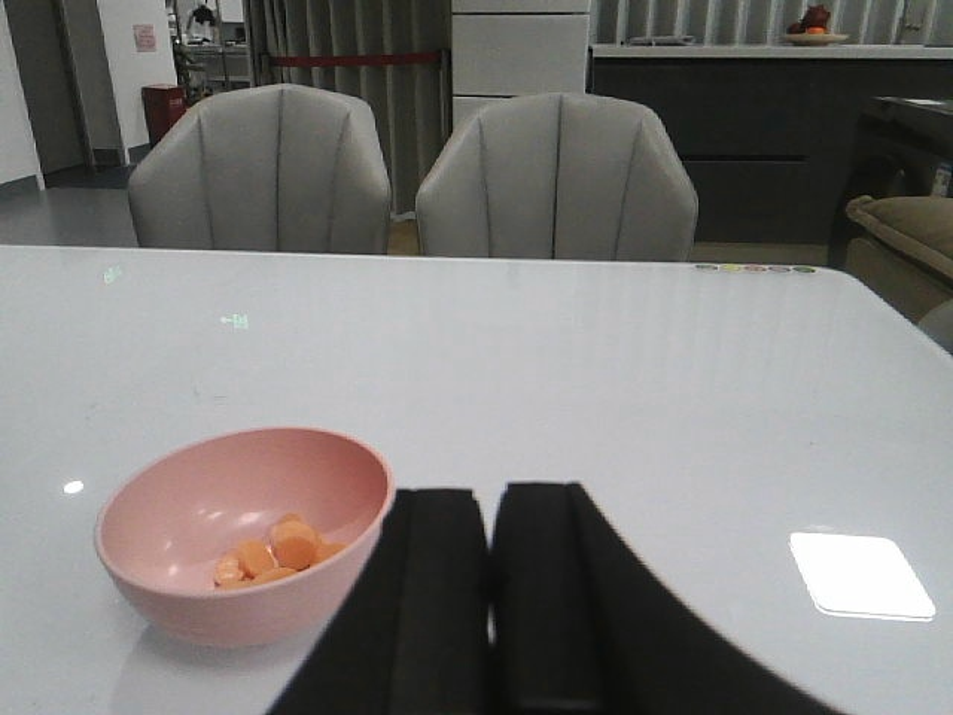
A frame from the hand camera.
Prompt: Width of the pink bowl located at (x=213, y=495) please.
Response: Approx. 128 millimeters

